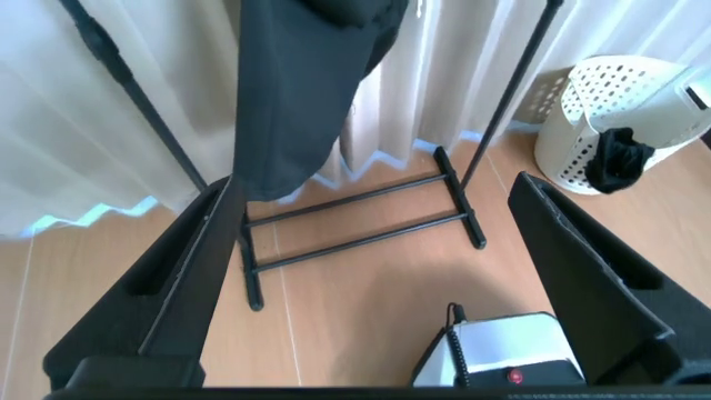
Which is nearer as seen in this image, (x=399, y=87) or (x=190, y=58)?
(x=190, y=58)

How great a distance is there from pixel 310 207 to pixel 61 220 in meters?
0.878

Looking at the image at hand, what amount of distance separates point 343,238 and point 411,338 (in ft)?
1.282

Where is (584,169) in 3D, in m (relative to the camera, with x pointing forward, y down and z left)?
(1.145, -0.101, -0.741)

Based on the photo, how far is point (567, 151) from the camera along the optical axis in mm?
1157

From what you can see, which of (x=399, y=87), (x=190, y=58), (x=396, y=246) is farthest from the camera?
(x=396, y=246)

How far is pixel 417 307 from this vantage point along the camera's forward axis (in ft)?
3.755

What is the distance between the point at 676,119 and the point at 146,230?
186.3cm

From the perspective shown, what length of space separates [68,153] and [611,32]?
4.966 ft

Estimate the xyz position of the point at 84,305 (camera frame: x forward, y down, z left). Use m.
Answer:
(1.158, 0.336, 0.865)

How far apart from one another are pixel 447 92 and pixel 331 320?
785mm

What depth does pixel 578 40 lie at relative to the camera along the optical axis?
967 millimetres

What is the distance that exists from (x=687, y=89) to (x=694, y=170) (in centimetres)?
39.3

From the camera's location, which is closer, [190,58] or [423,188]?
[190,58]

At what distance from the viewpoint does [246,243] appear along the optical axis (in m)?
1.215

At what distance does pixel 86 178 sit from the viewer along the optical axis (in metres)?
1.096

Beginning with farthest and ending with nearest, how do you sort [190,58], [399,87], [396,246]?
[396,246], [399,87], [190,58]

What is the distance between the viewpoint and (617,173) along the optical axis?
3.282 ft

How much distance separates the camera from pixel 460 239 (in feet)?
4.118

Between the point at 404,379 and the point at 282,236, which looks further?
the point at 282,236

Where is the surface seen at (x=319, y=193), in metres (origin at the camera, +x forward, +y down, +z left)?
(1.338, -0.026, 0.122)

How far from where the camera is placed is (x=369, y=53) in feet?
1.930

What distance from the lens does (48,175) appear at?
1041mm
